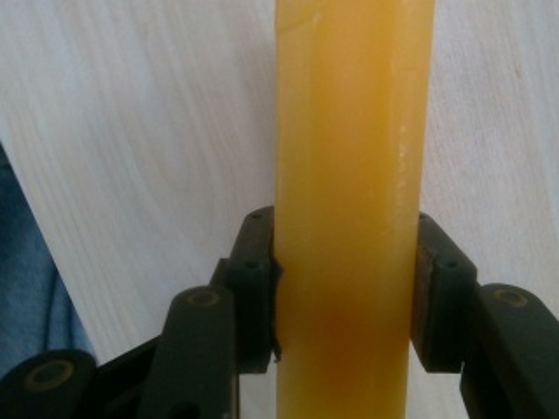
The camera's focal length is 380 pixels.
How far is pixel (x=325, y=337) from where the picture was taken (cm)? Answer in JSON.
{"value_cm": 6.9}
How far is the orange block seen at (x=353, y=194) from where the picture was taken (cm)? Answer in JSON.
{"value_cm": 6.3}
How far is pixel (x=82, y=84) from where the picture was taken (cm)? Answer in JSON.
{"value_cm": 14.3}
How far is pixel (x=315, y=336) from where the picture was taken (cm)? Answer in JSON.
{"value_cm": 6.9}
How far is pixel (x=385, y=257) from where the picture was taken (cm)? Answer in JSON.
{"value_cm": 6.6}
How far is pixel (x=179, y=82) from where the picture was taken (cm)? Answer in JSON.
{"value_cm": 13.9}
